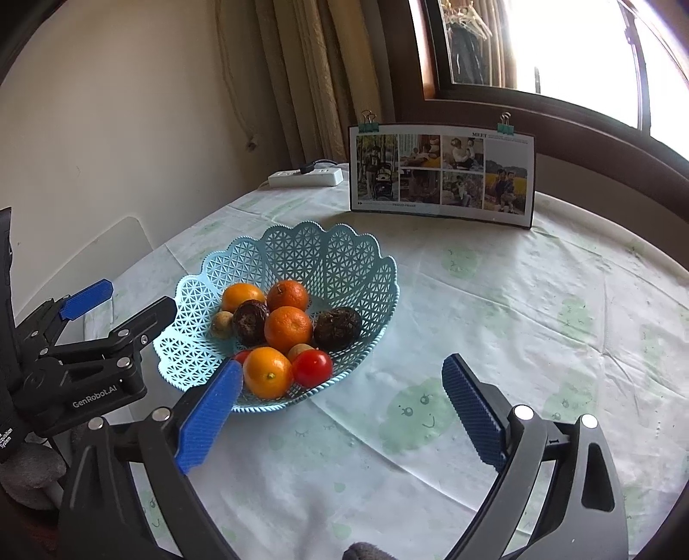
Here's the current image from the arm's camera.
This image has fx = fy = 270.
- Find a blue lattice basket. Give the pixel, then the depth in inches.
- (345, 259), 10.7in
